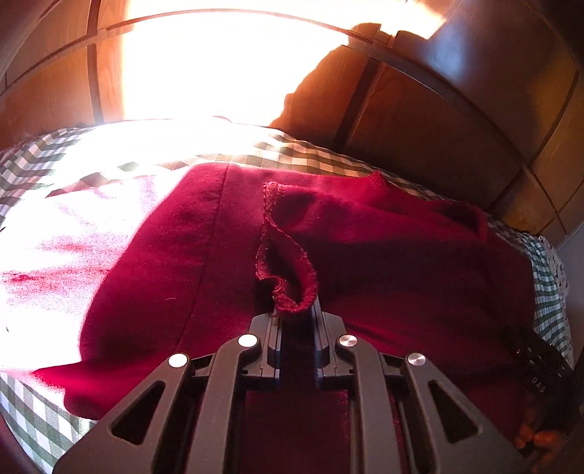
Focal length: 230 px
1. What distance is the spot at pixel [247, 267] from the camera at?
Approx. 11.7 cm.
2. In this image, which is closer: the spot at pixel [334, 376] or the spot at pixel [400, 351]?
The spot at pixel [334, 376].
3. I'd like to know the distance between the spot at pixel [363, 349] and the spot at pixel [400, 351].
Approx. 6.1 cm.
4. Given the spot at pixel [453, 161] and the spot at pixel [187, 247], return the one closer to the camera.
The spot at pixel [187, 247].
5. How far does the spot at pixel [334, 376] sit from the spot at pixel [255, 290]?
Approx. 6.2 cm.
